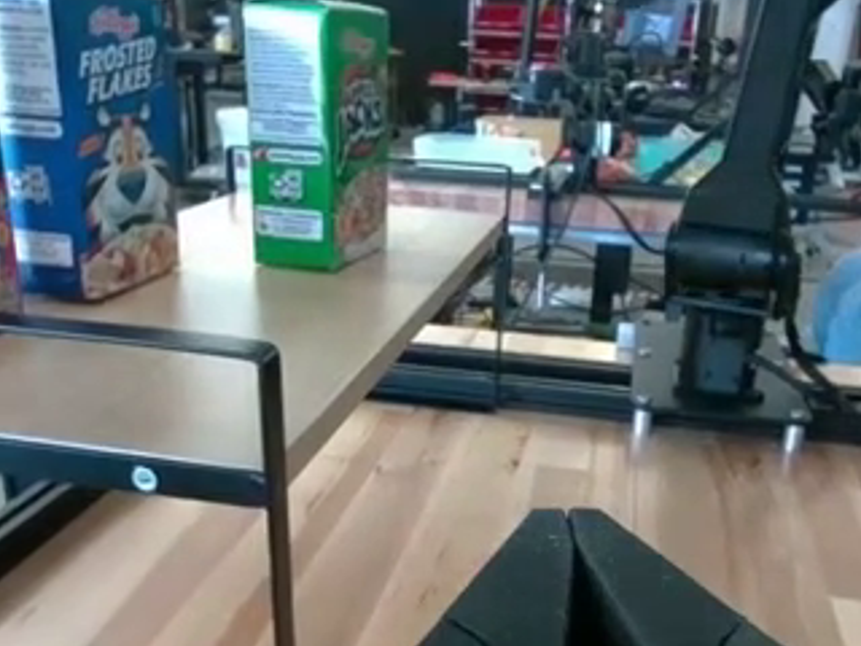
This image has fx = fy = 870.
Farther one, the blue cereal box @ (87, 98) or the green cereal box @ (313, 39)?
The green cereal box.
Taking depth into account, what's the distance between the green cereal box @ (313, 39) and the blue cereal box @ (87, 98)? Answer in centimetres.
About 11.3 cm.
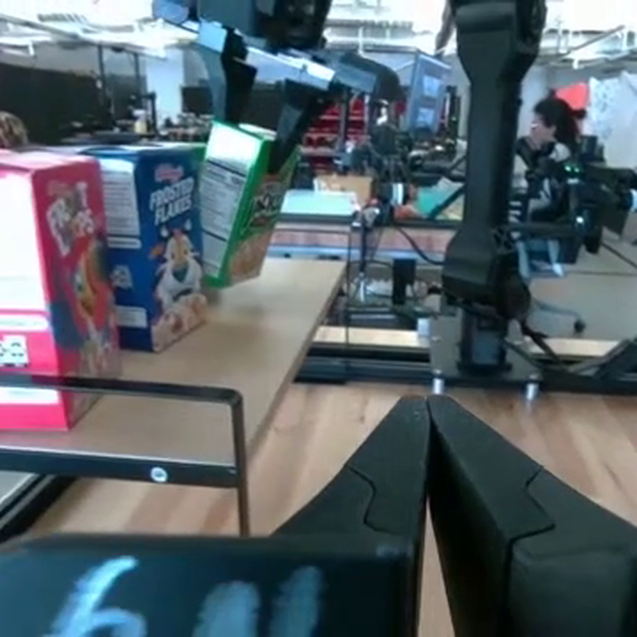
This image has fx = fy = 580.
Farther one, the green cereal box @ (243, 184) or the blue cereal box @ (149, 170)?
The green cereal box.
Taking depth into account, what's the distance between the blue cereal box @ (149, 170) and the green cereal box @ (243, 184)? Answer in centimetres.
About 7.9 cm.
